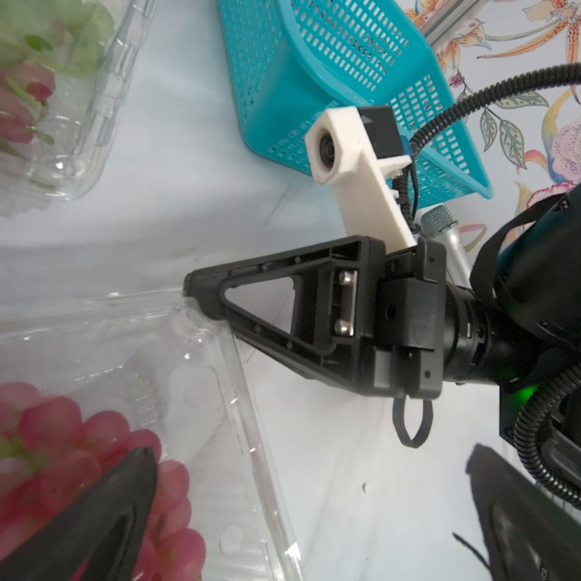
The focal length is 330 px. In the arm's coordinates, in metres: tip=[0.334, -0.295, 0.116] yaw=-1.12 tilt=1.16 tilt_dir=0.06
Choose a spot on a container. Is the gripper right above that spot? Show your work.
Container: pixel (135, 356)
Going straight down, the gripper lands at: (173, 478)
Offset right in the image ~ -0.032 m
Offset up in the image ~ 0.051 m
Image right, in the arm's axes = (cos(yaw), sin(yaw)) = (cos(-1.12), sin(-1.12)) = (0.436, -0.900)
Image up, in the arm's axes = (-sin(yaw), cos(yaw)) = (0.900, 0.436)
Move = offset right * image right + offset up * image up = -0.032 * (0.436, -0.900) + 0.051 * (0.900, 0.436) = (0.032, 0.051) m
New position = tip + move = (0.334, -0.295) + (0.032, 0.051) = (0.366, -0.244) m
Distance to move = sqrt(0.032**2 + 0.051**2) = 0.060 m
Lined up (within 0.02 m)? 0.060 >= 0.02, so no
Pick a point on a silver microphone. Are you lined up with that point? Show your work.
Silver microphone: pixel (438, 222)
Going straight down, the gripper lands at: (173, 478)
Offset right in the image ~ 0.293 m
Offset up in the image ~ 0.298 m
Image right, in the arm's axes = (cos(yaw), sin(yaw)) = (cos(-1.12), sin(-1.12)) = (0.436, -0.900)
Image up, in the arm's axes = (-sin(yaw), cos(yaw)) = (0.900, 0.436)
Move = offset right * image right + offset up * image up = 0.293 * (0.436, -0.900) + 0.298 * (0.900, 0.436) = (0.396, -0.134) m
New position = tip + move = (0.334, -0.295) + (0.396, -0.134) = (0.730, -0.429) m
Distance to move = sqrt(0.396**2 + (-0.134)**2) = 0.418 m
Lined up (within 0.02 m)? 0.418 >= 0.02, so no
